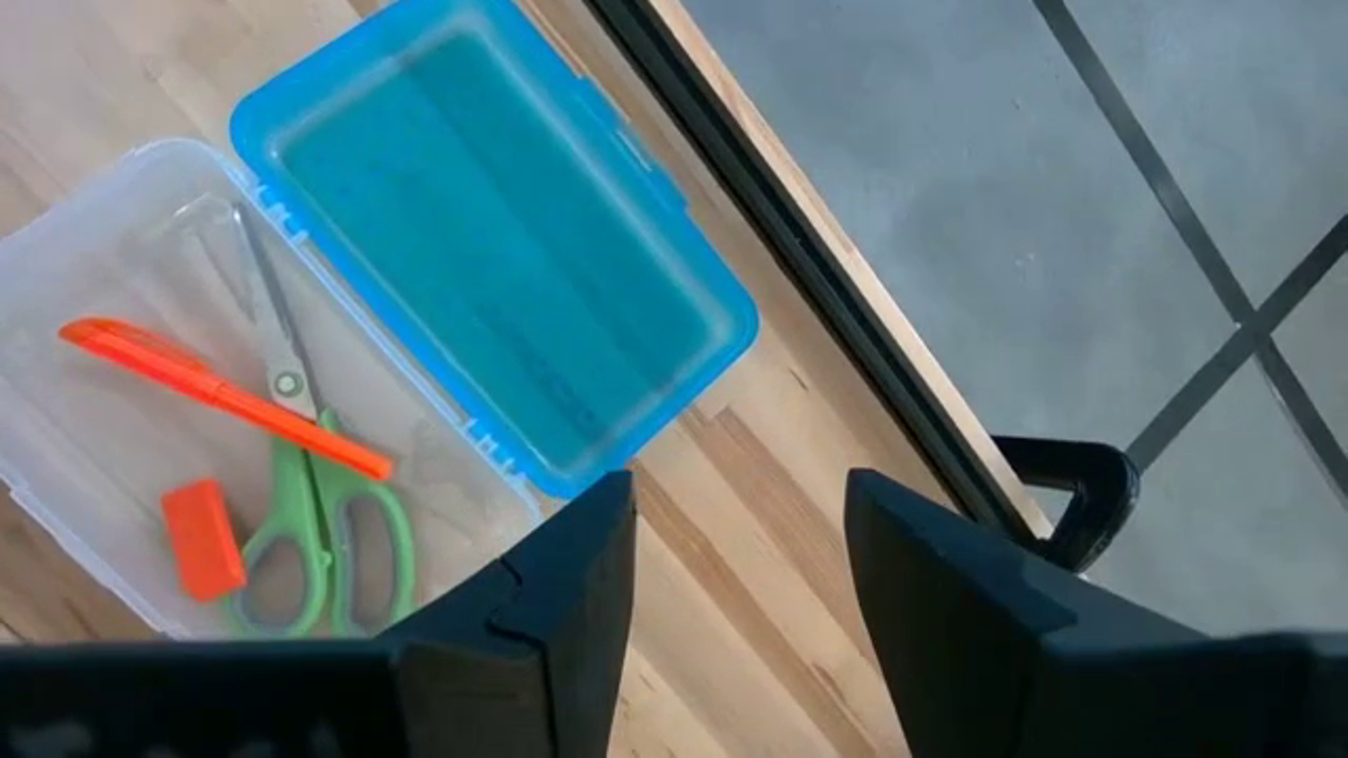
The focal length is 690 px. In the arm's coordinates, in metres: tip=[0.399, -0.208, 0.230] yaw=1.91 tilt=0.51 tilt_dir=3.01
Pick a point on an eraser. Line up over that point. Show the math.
Eraser: at (203, 535)
Where the gripper would land: (588, 459)
Error right in the picture ≈ -0.161 m
Error up in the picture ≈ -0.032 m
Picture right, in the arm's axes = (cos(yaw), sin(yaw)) = (cos(1.91), sin(1.91)) = (-0.333, 0.943)
Picture up, in the arm's axes = (-sin(yaw), cos(yaw)) = (-0.943, -0.333)
Move = error right × picture right + error up × picture up = -0.161 × (-0.333, 0.943) + (-0.032) × (-0.943, -0.333) = (0.084, -0.141) m
New position = tip + move = (0.399, -0.208) + (0.084, -0.141) = (0.483, -0.349) m
Distance to move = √(0.084² + (-0.141)²) = 0.164 m
Lined up already (within 0.02 m)? 0.164 ≥ 0.02, so no
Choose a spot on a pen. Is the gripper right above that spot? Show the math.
Pen: at (211, 384)
Where the gripper would land: (588, 459)
Error right in the picture ≈ -0.158 m
Error up in the picture ≈ 0.030 m
Picture right, in the arm's axes = (cos(yaw), sin(yaw)) = (cos(1.91), sin(1.91)) = (-0.333, 0.943)
Picture up, in the arm's axes = (-sin(yaw), cos(yaw)) = (-0.943, -0.333)
Move = error right × picture right + error up × picture up = -0.158 × (-0.333, 0.943) + 0.030 × (-0.943, -0.333) = (0.024, -0.159) m
New position = tip + move = (0.399, -0.208) + (0.024, -0.159) = (0.423, -0.367) m
Distance to move = √(0.024² + (-0.159)²) = 0.161 m
Lined up (within 0.02 m)? 0.161 ≥ 0.02, so no
